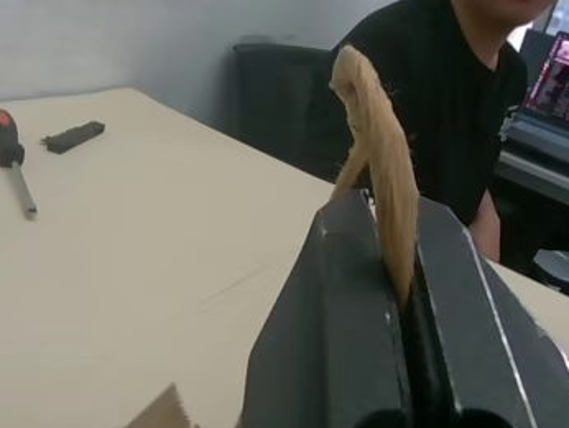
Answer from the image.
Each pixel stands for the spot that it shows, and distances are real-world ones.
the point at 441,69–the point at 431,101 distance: 1.8 inches.
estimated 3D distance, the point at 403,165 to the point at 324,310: 0.8 inches.
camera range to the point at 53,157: 26.7 inches.
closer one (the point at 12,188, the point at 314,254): The point at 314,254.
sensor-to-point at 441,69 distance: 34.8 inches.
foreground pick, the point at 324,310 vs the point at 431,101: The point at 324,310.
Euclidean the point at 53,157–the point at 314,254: 25.7 inches.
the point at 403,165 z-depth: 3.0 inches.
